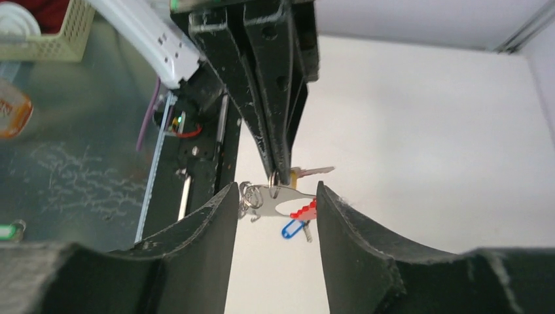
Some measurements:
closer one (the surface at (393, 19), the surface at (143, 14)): The surface at (143, 14)
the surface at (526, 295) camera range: 30 millimetres
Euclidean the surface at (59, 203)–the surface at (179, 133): 251 millimetres
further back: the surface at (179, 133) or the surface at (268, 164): The surface at (179, 133)
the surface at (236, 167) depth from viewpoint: 571 millimetres
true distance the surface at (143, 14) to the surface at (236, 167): 302 millimetres
